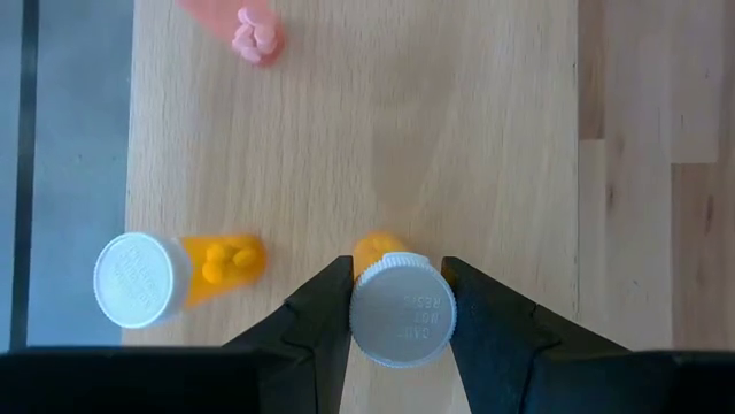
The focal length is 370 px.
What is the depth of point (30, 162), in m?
1.336
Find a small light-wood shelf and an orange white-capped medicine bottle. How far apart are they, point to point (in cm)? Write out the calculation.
Small light-wood shelf: pixel (461, 127), depth ≈ 14.4 cm
Orange white-capped medicine bottle: pixel (400, 308), depth ≈ 8.8 cm
Difference across the image ≈ 6.2 cm
Depth difference = 14.4 - 8.8 = 5.6 cm
Total distance = √(difference across the image² + depth difference²) = √(6.2² + 5.6²) = 8.4 cm
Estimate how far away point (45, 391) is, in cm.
3.4
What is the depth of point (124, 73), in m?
1.275
